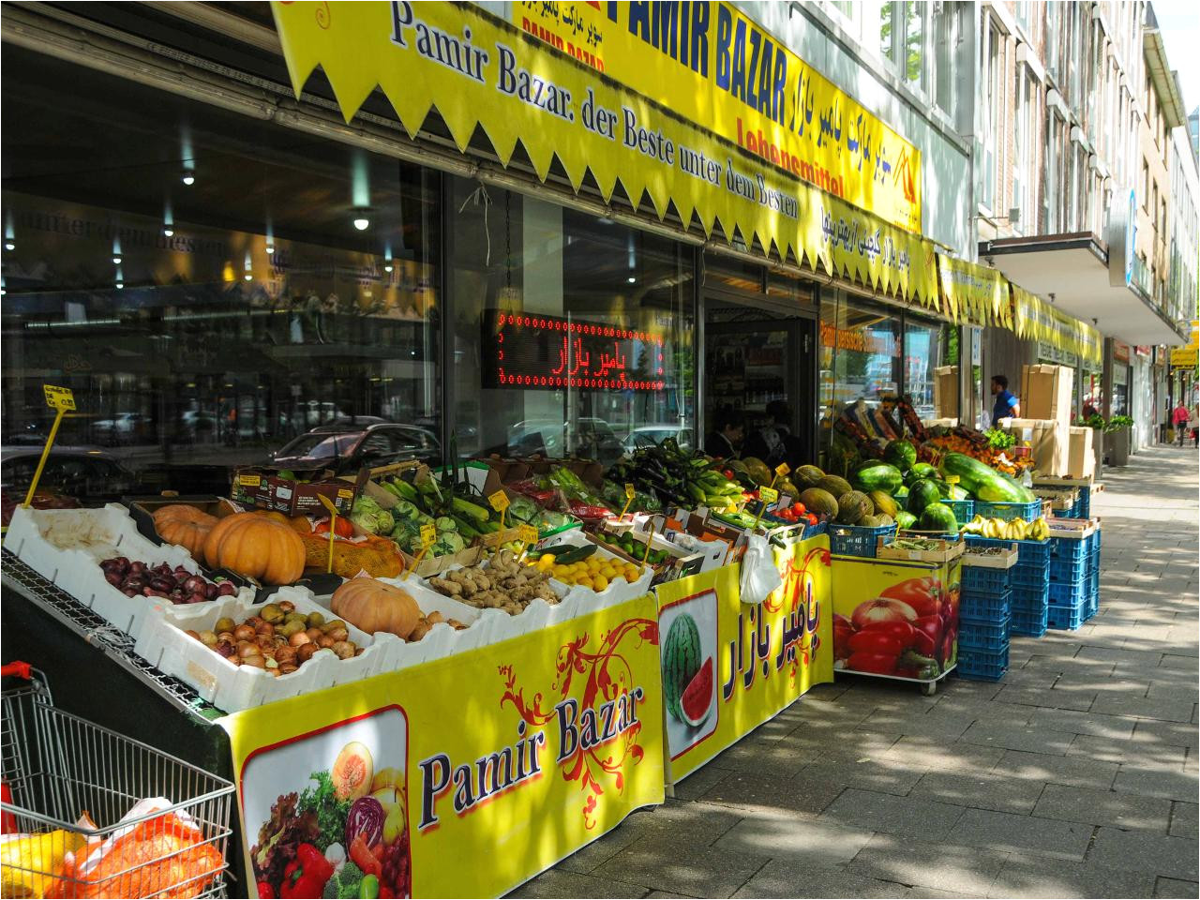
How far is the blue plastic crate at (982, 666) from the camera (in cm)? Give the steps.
Opposite edges: (956, 664), (1008, 664)
Actual span ~ 36.0 cm
Span in pixels = 1008 - 956 = 52 px
Focal length ~ 1000 px
Depth = focal length * actual span / span in pixels = 1000 * 36.0 / 52 = 692.3 cm
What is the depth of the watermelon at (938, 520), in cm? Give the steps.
Opposite edges: (918, 525), (958, 525)
Actual span ~ 30.3 cm
Span in pixels = 958 - 918 = 40 px
Depth = focal length * actual span / span in pixels = 1000 * 30.3 / 40 = 757.5 cm
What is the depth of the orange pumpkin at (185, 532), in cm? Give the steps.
Opposite edges: (153, 512), (206, 538)
Actual span ~ 24.0 cm
Span in pixels = sqrt((206 - 153)**2 + (538 - 512)**2) = 59 px
Depth = focal length * actual span / span in pixels = 1000 * 24.0 / 59 = 406.8 cm
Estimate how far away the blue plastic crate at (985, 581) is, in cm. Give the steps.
Opposite edges: (960, 578), (1010, 581)
Actual span ~ 34.2 cm
Span in pixels = sqrt((1010 - 960)**2 + (581 - 578)**2) = 50 px
Depth = focal length * actual span / span in pixels = 1000 * 34.2 / 50 = 684.0 cm
